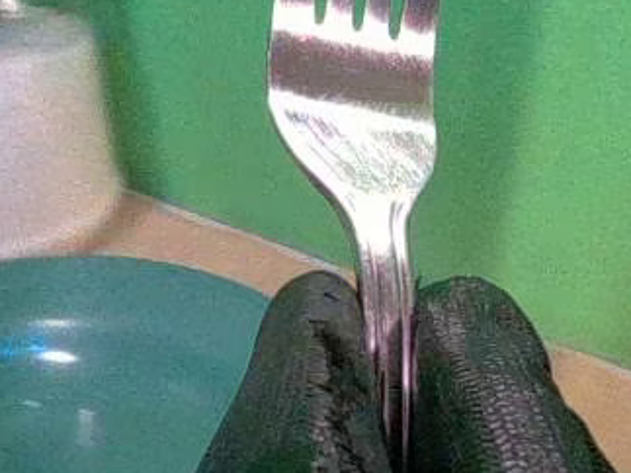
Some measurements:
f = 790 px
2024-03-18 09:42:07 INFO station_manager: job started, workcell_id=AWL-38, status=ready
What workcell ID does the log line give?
The workcell ID in the log line is AWL-38.
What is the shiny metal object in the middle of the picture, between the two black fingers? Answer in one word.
Fork
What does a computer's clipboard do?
It temporarily holds text or other data that you copy or cut so you can paste it somewhere else.
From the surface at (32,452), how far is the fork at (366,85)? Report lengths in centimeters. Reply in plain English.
My estimate is 19.6 cm.
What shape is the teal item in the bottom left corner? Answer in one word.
Round
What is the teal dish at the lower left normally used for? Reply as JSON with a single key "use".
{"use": "holding food"}
